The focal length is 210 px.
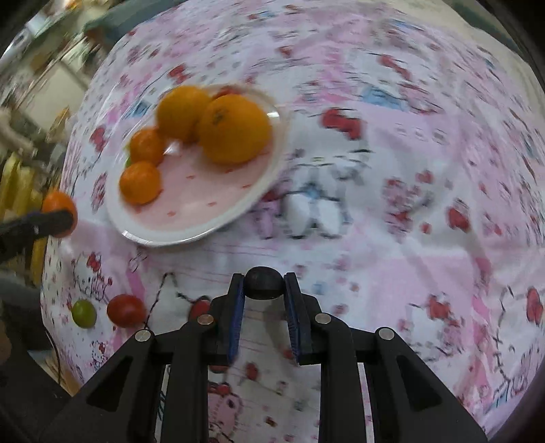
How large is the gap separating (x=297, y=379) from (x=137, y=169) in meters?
0.217

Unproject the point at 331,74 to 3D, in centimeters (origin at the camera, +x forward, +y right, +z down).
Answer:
(19.7, 8.2, -18.7)

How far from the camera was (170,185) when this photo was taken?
0.195 metres

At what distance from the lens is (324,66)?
0.669ft

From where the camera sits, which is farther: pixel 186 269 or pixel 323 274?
pixel 186 269

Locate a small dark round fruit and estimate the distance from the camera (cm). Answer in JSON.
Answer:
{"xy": [264, 290], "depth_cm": 11.6}

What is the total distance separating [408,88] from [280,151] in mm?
190

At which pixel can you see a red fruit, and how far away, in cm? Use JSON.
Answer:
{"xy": [126, 309], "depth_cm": 14.4}

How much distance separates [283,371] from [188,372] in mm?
89

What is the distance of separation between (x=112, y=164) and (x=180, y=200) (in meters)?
0.109

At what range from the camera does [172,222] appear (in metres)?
0.168

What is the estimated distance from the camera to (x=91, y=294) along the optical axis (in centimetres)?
16.8

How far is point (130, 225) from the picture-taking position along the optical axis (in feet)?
0.513

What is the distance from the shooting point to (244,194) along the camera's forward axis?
0.521ft

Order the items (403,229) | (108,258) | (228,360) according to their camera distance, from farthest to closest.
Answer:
(108,258) → (403,229) → (228,360)

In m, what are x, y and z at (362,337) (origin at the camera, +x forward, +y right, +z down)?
(0.069, 0.040, 0.045)

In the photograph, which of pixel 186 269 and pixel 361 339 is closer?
pixel 361 339

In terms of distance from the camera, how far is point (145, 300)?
0.162m

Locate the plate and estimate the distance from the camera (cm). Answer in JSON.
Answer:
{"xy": [191, 235], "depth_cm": 14.8}

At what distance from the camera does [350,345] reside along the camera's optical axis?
6.2 centimetres
